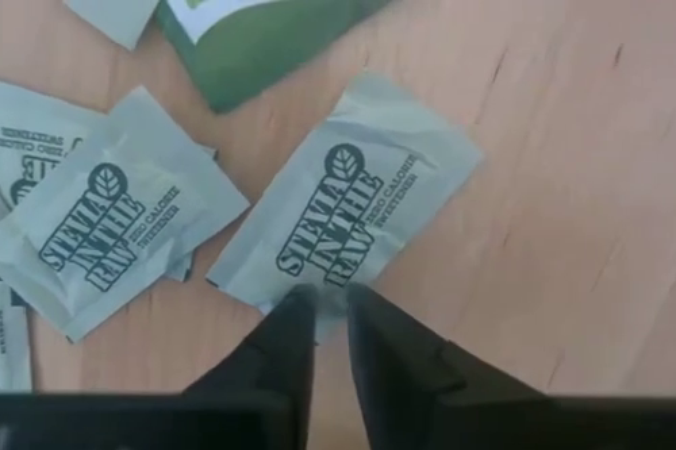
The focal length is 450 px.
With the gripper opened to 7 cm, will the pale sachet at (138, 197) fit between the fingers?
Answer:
yes
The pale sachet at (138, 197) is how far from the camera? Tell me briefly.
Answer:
The distance from the camera to the pale sachet at (138, 197) is 10.5 cm.
